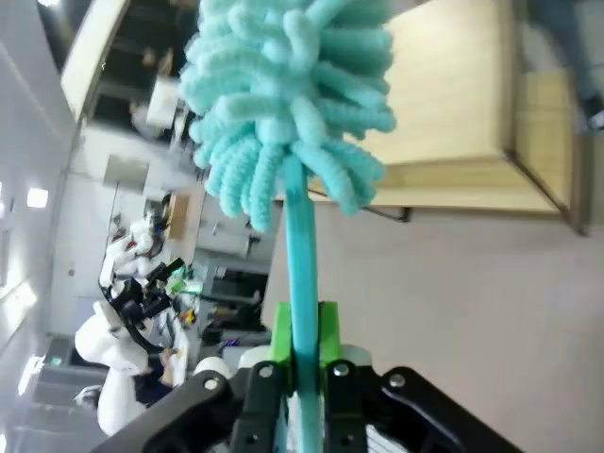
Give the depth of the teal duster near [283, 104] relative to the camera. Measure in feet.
0.3 ft
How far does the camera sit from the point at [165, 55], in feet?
16.5 ft
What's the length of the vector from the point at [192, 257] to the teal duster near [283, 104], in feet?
7.6 ft
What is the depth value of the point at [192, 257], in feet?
7.4 ft
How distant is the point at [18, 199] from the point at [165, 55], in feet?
11.8 ft
